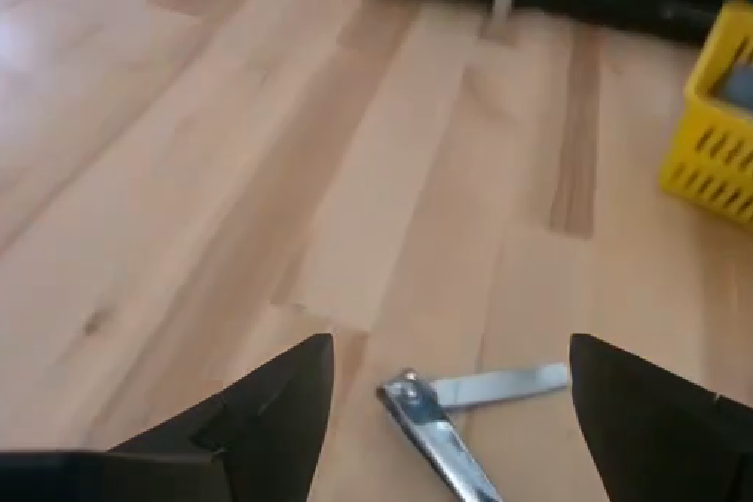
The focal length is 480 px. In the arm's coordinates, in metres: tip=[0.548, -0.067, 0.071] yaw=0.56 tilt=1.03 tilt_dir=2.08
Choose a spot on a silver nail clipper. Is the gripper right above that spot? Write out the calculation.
Silver nail clipper: at (418, 400)
Where the gripper would land: (427, 455)
Gap right in the image: about -0.004 m
Gap up in the image: about 0.019 m
Image right, in the arm's axes = (cos(yaw), sin(yaw)) = (cos(0.56), sin(0.56)) = (0.847, 0.531)
Image up, in the arm's axes = (-sin(yaw), cos(yaw)) = (-0.531, 0.847)
Move = gap right * image right + gap up * image up = -0.004 * (0.847, 0.531) + 0.019 * (-0.531, 0.847) = (-0.013, 0.014) m
Goal = tip + move = (0.548, -0.067) + (-0.013, 0.014) = (0.535, -0.053) m
Distance to move = sqrt((-0.013)^2 + 0.014^2) = 0.019 m
Lined up (within 0.02 m)? 0.019 < 0.02, so yes
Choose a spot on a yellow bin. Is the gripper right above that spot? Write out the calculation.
Yellow bin: at (747, 170)
Where the gripper would land: (427, 455)
Gap right in the image: about 0.151 m
Gap up in the image: about 0.128 m
Image right, in the arm's axes = (cos(yaw), sin(yaw)) = (cos(0.56), sin(0.56)) = (0.847, 0.531)
Image up, in the arm's axes = (-sin(yaw), cos(yaw)) = (-0.531, 0.847)
Move = gap right * image right + gap up * image up = 0.151 * (0.847, 0.531) + 0.128 * (-0.531, 0.847) = (0.060, 0.189) m
Goal = tip + move = (0.548, -0.067) + (0.060, 0.189) = (0.608, 0.122) m
Distance to move = sqrt(0.060^2 + 0.189^2) = 0.198 m
Lined up (within 0.02 m)? 0.198 >= 0.02, so no
